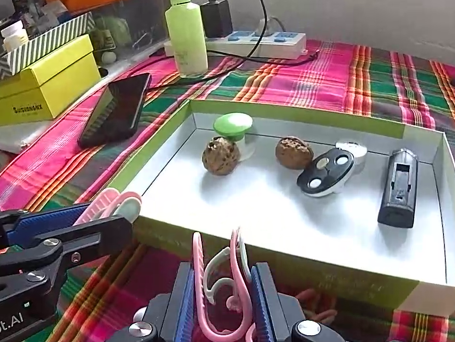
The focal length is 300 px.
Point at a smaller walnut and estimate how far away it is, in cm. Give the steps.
Position in the image: (293, 154)
Edges: (278, 143), (309, 164)
Size in the image = √((309 − 278)² + (164 − 143)²) = 37 px
Actual size ≈ 2.9 cm
Distance = focal length × actual size ÷ size in the image = 300 × 2.9 ÷ 37 = 23.5 cm
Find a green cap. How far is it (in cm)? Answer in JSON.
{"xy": [231, 125], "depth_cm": 23.8}
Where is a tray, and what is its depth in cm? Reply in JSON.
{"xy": [330, 243], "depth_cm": 18.2}
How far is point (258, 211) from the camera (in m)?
0.211
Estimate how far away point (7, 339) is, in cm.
6.6
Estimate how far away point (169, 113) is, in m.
0.338
